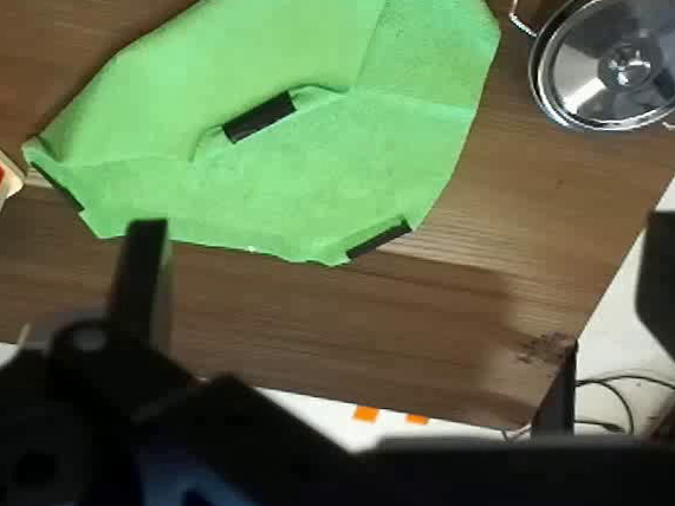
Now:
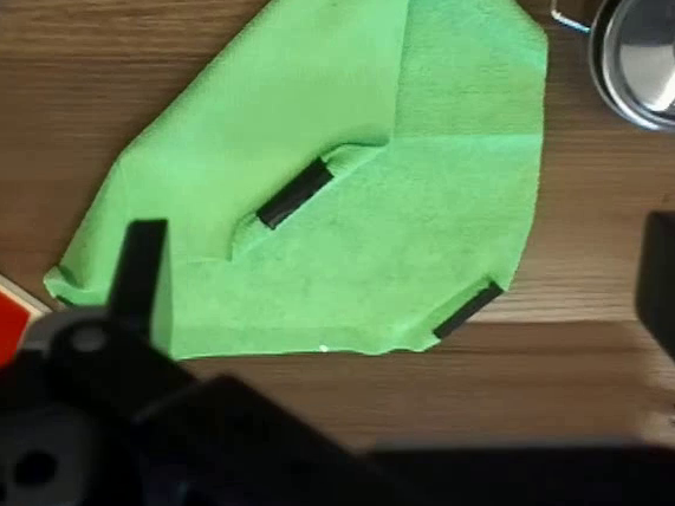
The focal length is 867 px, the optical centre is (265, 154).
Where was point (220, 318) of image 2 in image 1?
[167, 207]
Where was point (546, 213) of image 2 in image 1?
[464, 174]
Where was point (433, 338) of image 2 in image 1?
[344, 257]
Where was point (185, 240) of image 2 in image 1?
[155, 136]
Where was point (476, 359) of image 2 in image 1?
[375, 281]
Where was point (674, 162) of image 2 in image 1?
[574, 154]
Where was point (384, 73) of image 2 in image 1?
[359, 33]
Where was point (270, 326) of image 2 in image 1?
[211, 222]
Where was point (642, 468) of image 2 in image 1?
on the gripper
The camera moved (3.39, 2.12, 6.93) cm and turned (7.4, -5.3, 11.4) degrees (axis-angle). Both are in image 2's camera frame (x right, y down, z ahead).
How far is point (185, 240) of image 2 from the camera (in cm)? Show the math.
Match in image 1: (155, 136)
Lens distortion: small
With the camera's turn undone = (155, 136) rotated by (-7.4, 5.3, -11.4) degrees = (245, 262)
Parallax in x = 245 − 185 = 60 px
Pixels from centre = 245 − 265 = -20 px
Depth = (focal length × move right − pixels from centre × move ahead) ÷ parallax = (867 × 3.39 − (-20) × 6.93) ÷ 60 = (2939.13 − (-138.6)) ÷ 60 = 3077.73 ÷ 60 = 51.3 cm
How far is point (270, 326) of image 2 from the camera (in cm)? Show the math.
Match in image 1: (211, 222)
Lens distortion: small
With the camera's turn undone = (211, 222) rotated by (-7.4, 5.3, -11.4) degrees = (317, 337)
Parallax in x = 317 − 270 = 47 px
Pixels from centre = 317 − 265 = 52 px
Depth = (focal length × move right − pixels from centre × move ahead) ÷ parallax = (867 × 3.39 − 52 × 6.93) ÷ 47 = (2939.13 − 360.36) ÷ 47 = 2578.77 ÷ 47 = 54.9 cm
